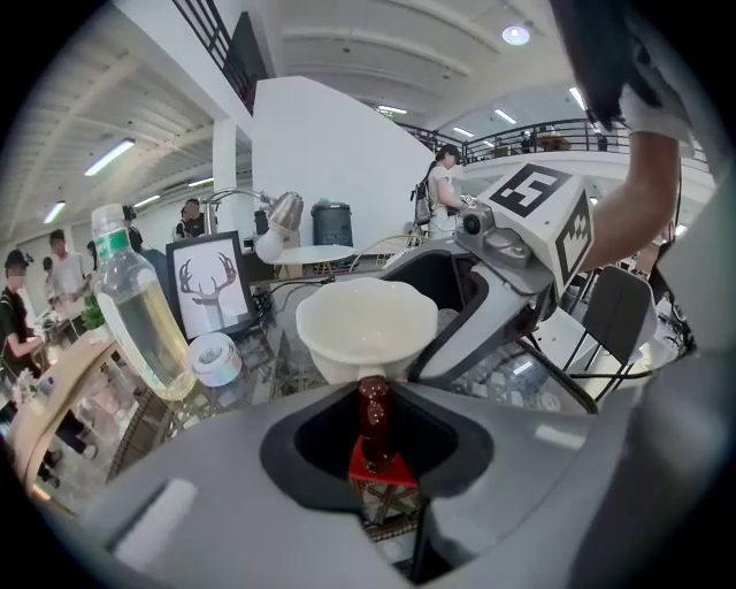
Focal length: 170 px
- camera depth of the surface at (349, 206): 239 cm.
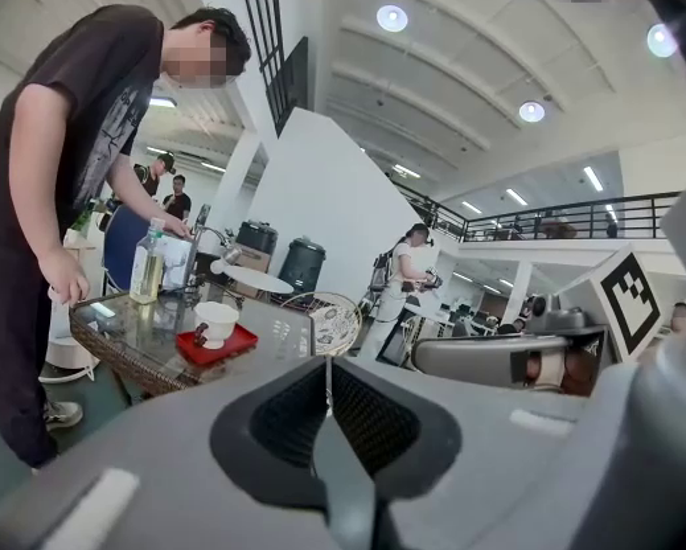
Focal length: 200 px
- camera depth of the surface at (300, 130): 320 cm.
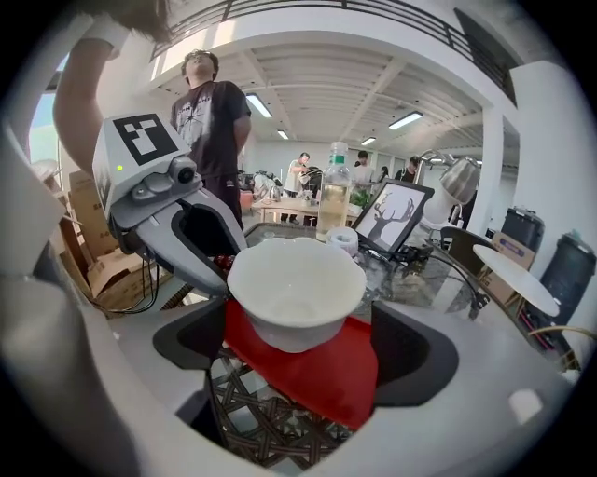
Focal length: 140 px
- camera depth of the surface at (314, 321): 7 cm.
